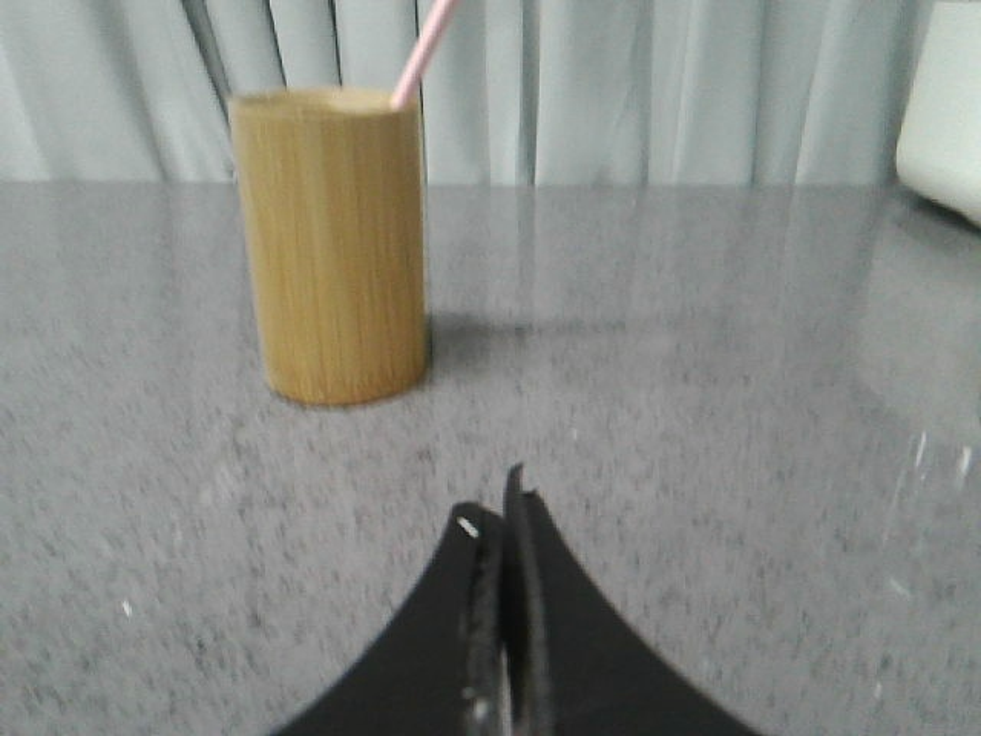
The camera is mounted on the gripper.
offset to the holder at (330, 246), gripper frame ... 2.8 in left / 0.0 in up / 8.5 in forward
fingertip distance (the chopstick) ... 10.4 in
